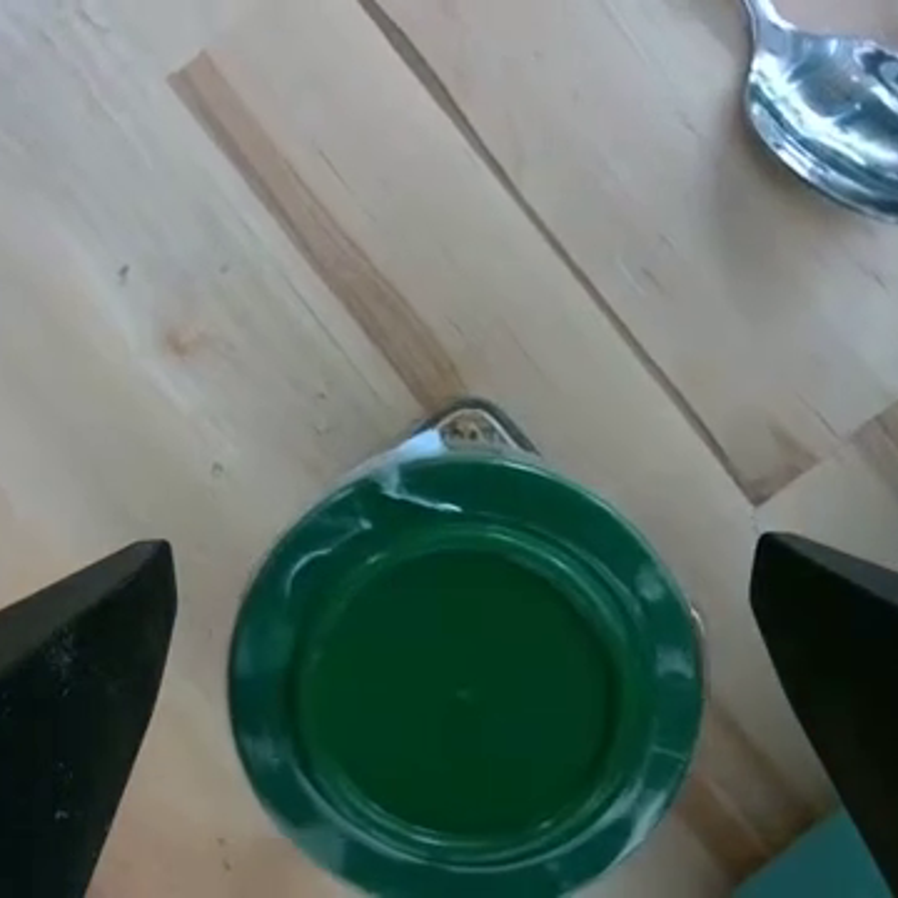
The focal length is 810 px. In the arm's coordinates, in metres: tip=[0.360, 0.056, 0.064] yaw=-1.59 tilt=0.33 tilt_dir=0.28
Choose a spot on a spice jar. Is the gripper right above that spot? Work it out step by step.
Spice jar: pixel (465, 672)
Where the gripper would land: (485, 582)
Gap right in the picture ≈ -0.001 m
Gap up in the picture ≈ -0.001 m
Picture right, in the arm's axes = (cos(yaw), sin(yaw)) = (cos(-1.59), sin(-1.59)) = (-0.019, -1.000)
Picture up, in the arm's axes = (-sin(yaw), cos(yaw)) = (1.000, -0.019)
Move = gap right · picture right + gap up · picture up = -0.001 · (-0.019, -1.000) + (-0.001) · (1.000, -0.019) = (-0.001, 0.001) m
New position = tip + move = (0.360, 0.056) + (-0.001, 0.001) = (0.359, 0.057) m
Distance to move = √((-0.001)² + 0.001²) = 0.001 m
Lined up (within 0.02 m)? 0.001 < 0.02, so yes
